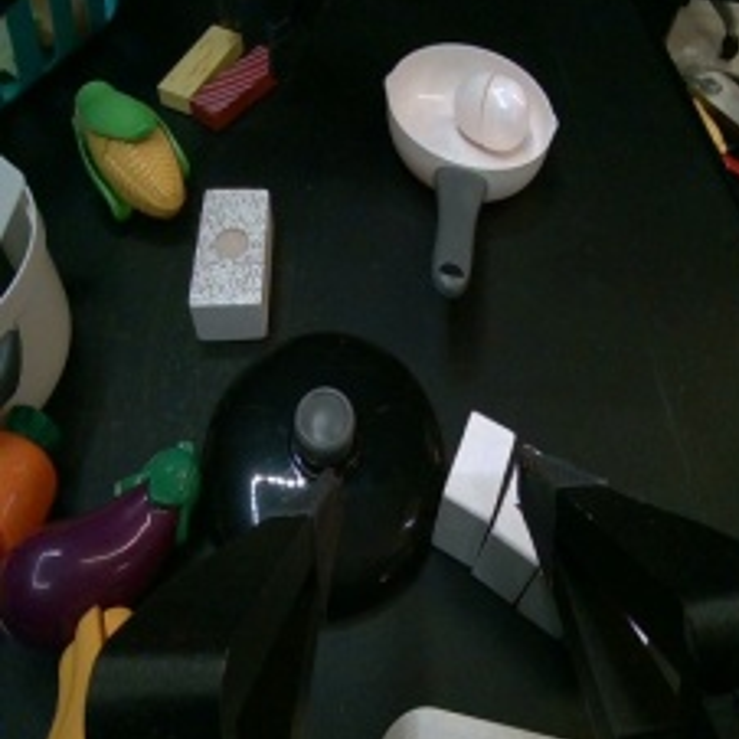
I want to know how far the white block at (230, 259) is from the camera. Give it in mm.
Maybe 271 millimeters.
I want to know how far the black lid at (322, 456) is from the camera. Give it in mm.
Maybe 214 millimeters.
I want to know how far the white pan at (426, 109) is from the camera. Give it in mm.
Maybe 379 millimeters.
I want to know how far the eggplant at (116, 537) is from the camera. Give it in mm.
Maybe 186 millimeters.
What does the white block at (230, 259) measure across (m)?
Around 0.039 meters, I'd say.
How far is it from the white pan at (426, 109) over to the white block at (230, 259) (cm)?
About 18.5 centimeters, straight-line.
